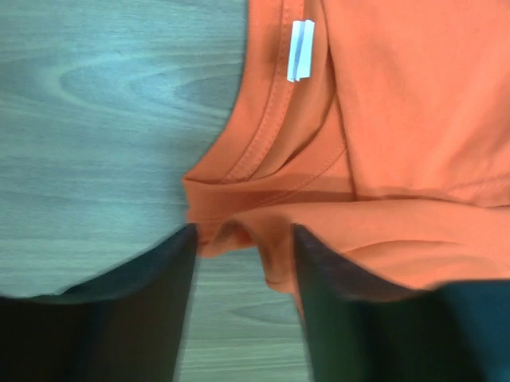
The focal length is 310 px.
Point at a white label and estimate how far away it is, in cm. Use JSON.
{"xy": [301, 37], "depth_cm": 14.8}
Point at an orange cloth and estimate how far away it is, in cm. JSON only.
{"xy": [381, 153], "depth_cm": 18.2}
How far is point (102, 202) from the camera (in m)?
0.18
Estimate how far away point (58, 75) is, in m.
0.15
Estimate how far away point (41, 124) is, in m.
0.16
